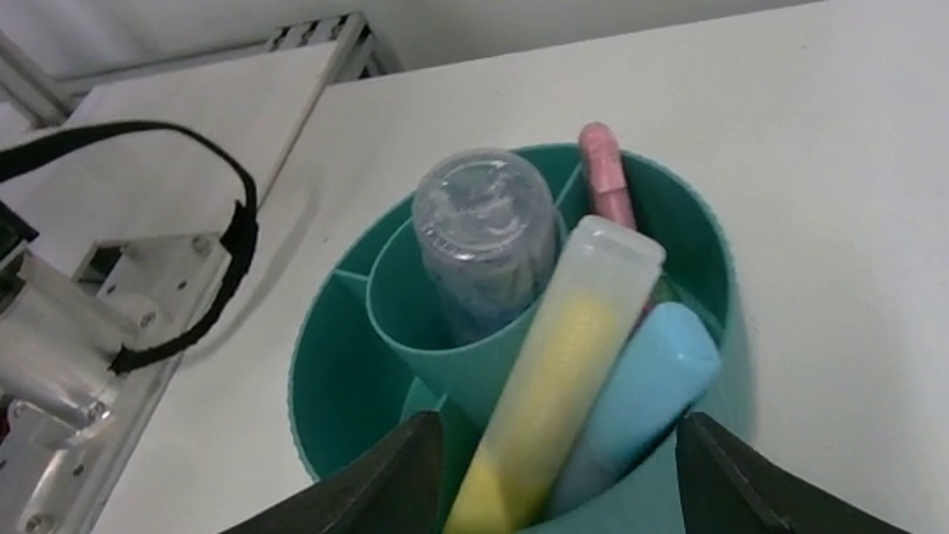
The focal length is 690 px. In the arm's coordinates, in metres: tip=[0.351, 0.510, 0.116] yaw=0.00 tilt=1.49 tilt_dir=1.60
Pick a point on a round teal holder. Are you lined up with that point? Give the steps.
Round teal holder: at (377, 360)
Going straight down, the gripper lands at: (598, 495)
Offset right in the picture ≈ -0.090 m
Offset up in the picture ≈ 0.075 m
Picture right, in the arm's axes = (cos(yaw), sin(yaw)) = (cos(0.00), sin(0.00)) = (1.000, 0.000)
Picture up, in the arm's axes = (-sin(yaw), cos(yaw)) = (0.000, 1.000)
Move = offset right × picture right + offset up × picture up = -0.090 × (1.000, 0.000) + 0.075 × (0.000, 1.000) = (-0.090, 0.075) m
Target = tip + move = (0.351, 0.510) + (-0.090, 0.075) = (0.261, 0.585) m
Distance to move = √((-0.090)² + 0.075²) = 0.117 m
Lined up (within 0.02 m)? 0.117 ≥ 0.02, so no
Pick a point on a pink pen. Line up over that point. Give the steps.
Pink pen: at (599, 145)
Going straight down, the gripper lands at: (598, 495)
Offset right in the picture ≈ 0.008 m
Offset up in the picture ≈ 0.114 m
Picture right, in the arm's axes = (cos(yaw), sin(yaw)) = (cos(0.00), sin(0.00)) = (1.000, 0.000)
Picture up, in the arm's axes = (-sin(yaw), cos(yaw)) = (0.000, 1.000)
Move = offset right × picture right + offset up × picture up = 0.008 × (1.000, 0.000) + 0.114 × (0.000, 1.000) = (0.008, 0.114) m
Target = tip + move = (0.351, 0.510) + (0.008, 0.114) = (0.359, 0.624) m
Distance to move = √(0.008² + 0.114²) = 0.114 m
Already lined up (within 0.02 m)? 0.114 ≥ 0.02, so no
